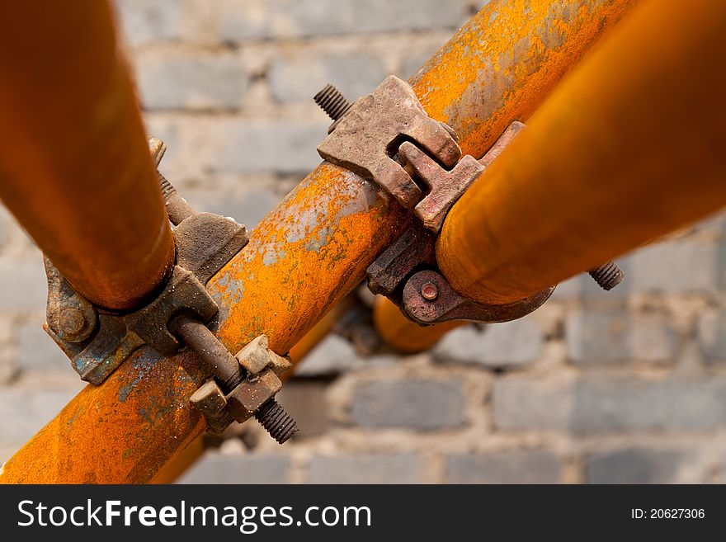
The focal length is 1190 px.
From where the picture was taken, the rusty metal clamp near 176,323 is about 53 centimeters away.
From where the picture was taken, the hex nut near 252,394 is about 53 centimeters away.
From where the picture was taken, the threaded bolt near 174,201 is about 57 centimeters away.
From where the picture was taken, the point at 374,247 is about 55 centimeters away.
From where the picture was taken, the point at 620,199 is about 38 centimeters away.
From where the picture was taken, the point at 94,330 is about 54 centimeters away.
